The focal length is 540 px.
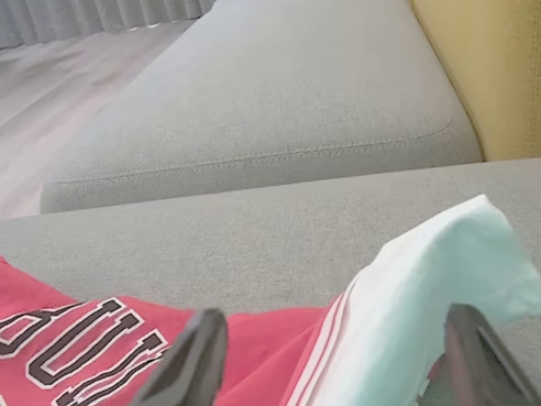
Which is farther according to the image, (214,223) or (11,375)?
(214,223)

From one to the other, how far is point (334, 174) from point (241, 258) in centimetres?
30.2

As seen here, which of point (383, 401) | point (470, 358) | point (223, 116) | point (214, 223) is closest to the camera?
point (470, 358)

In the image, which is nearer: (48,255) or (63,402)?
(63,402)

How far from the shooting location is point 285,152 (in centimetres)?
64.7

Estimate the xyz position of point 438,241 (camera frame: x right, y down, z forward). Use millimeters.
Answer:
(64, 14, 201)

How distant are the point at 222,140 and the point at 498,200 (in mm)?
383

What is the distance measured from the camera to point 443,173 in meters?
0.442

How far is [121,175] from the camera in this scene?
2.258 feet

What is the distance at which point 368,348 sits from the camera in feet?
0.644

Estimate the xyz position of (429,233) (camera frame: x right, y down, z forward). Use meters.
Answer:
(0.061, 0.012, 0.202)

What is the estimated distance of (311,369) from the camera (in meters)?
0.223

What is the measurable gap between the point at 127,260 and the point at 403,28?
0.805 m

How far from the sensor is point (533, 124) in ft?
1.813

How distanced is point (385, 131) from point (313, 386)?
1.546 feet

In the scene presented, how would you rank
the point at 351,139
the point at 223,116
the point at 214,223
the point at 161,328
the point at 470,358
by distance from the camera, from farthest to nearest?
the point at 223,116, the point at 351,139, the point at 214,223, the point at 161,328, the point at 470,358

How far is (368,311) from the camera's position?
0.694 feet

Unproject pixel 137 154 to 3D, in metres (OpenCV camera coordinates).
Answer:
(-0.161, -0.057, 0.700)

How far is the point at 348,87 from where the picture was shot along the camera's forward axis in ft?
2.382

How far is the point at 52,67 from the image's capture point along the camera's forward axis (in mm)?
3222

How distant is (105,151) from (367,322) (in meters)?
0.585

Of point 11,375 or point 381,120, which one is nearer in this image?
point 11,375

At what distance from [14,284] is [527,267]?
0.943 feet
